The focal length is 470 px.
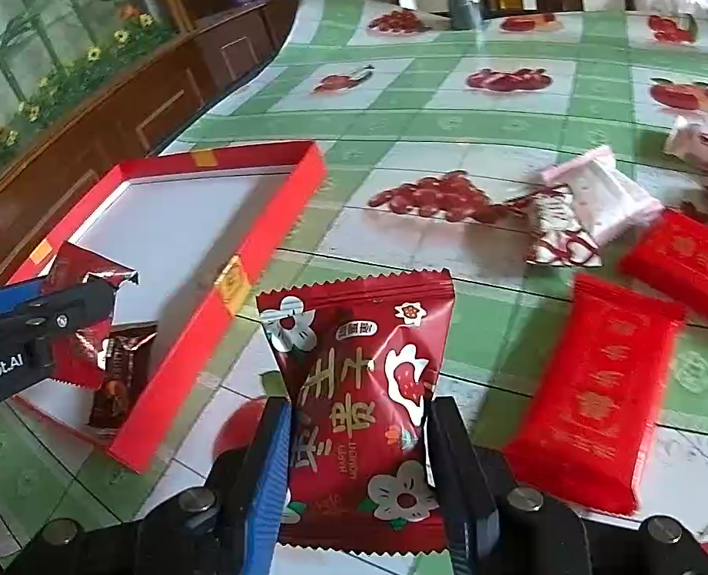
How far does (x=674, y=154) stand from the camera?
27.2 centimetres

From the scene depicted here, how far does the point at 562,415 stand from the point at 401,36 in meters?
0.589

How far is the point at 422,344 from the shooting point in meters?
0.112

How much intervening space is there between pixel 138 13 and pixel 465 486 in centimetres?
155.7

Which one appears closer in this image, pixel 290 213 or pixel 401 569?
pixel 401 569

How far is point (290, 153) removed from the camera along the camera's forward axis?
14.45 inches

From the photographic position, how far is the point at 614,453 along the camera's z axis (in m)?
0.156

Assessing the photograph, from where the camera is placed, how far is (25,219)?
0.929 metres

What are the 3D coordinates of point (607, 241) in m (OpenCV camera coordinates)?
(0.148, -0.027, 0.248)

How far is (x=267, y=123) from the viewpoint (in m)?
0.491

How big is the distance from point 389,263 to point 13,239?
1037 mm

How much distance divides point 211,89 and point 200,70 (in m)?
0.086

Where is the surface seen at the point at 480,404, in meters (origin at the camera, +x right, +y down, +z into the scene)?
(0.057, 0.053, 0.205)

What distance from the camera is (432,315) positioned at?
0.375 ft

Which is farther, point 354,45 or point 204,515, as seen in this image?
point 354,45

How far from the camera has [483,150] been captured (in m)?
0.342

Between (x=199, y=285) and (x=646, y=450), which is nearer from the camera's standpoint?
(x=646, y=450)

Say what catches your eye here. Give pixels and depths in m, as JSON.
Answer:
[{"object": "pink-and-white packet", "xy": [605, 194], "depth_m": 0.254}, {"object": "small brown packet", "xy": [118, 382], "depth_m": 0.247}]
